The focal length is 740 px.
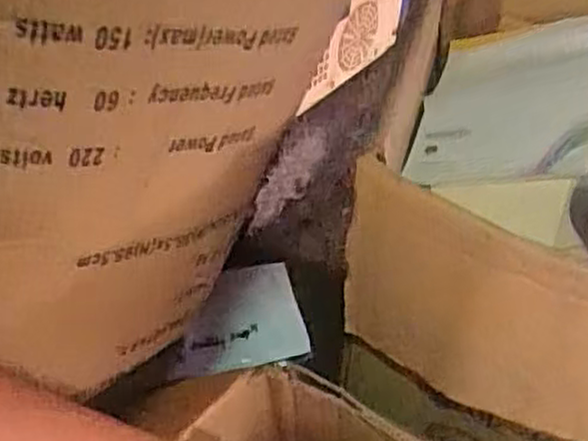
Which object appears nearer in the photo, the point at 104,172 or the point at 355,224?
the point at 104,172

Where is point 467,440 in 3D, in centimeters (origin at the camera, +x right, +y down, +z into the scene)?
(14.1, 17.9, 59.7)

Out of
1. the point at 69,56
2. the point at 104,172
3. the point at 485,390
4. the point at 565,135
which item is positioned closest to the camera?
the point at 69,56

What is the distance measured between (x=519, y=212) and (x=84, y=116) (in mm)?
307

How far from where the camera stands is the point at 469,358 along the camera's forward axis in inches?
19.26

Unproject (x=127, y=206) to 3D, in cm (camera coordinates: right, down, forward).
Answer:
(-10.5, -0.9, 46.9)

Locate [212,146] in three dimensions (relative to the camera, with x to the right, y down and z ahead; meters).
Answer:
(-0.052, -0.047, 0.475)

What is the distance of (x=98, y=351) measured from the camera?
56.3 centimetres

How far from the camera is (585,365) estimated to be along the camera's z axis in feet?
1.442

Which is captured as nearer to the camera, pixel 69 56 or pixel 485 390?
pixel 69 56

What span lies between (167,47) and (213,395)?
0.915 ft

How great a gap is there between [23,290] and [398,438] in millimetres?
277

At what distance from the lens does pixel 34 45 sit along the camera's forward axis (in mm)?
352

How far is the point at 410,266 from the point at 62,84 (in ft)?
0.794

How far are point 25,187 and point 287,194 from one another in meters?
0.616

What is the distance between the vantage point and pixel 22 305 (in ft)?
1.588

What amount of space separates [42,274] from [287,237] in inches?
21.49

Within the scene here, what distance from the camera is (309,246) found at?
97.8 cm

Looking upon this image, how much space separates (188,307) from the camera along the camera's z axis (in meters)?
0.623

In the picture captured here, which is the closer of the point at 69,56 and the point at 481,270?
the point at 69,56

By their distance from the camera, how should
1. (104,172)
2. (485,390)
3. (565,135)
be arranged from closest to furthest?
(104,172) → (485,390) → (565,135)

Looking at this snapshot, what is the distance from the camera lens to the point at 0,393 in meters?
0.388

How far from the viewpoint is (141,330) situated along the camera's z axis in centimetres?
58.2
